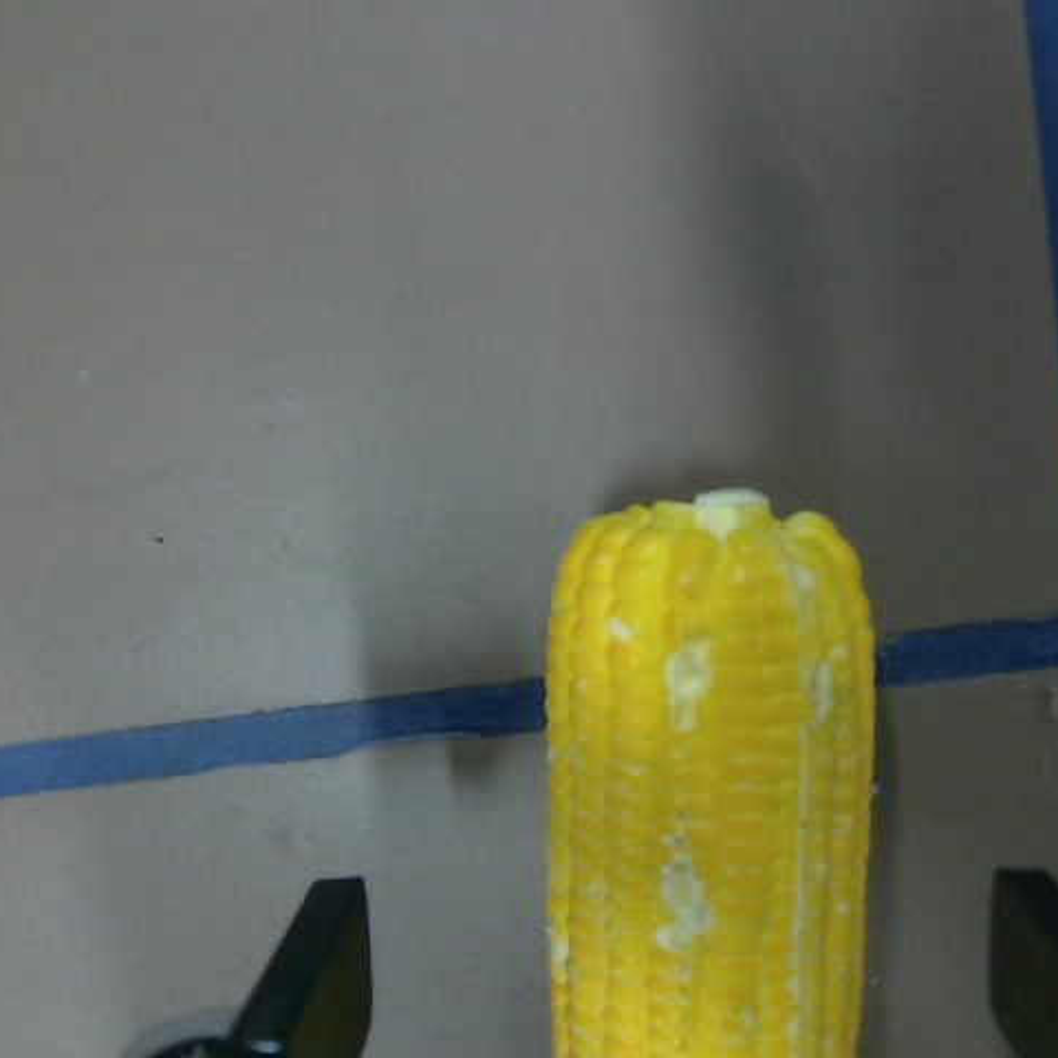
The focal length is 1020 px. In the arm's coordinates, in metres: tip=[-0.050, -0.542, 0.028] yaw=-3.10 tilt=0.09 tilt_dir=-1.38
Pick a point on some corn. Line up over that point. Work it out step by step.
Corn: pixel (710, 644)
Going straight down, the gripper lands at: (671, 899)
Offset right in the picture ≈ 0.005 m
Offset up in the picture ≈ 0.042 m
Picture right, in the arm's axes = (cos(yaw), sin(yaw)) = (cos(-3.10), sin(-3.10)) = (-0.999, -0.042)
Picture up, in the arm's axes = (-sin(yaw), cos(yaw)) = (0.042, -0.999)
Move = offset right * picture right + offset up * picture up = 0.005 * (-0.999, -0.042) + 0.042 * (0.042, -0.999) = (-0.003, -0.042) m
New position = tip + move = (-0.050, -0.542) + (-0.003, -0.042) = (-0.053, -0.584) m
Length of the move = sqrt((-0.003)^2 + (-0.042)^2) = 0.042 m
Lined up before moving (within 0.02 m)? 0.042 >= 0.02, so no
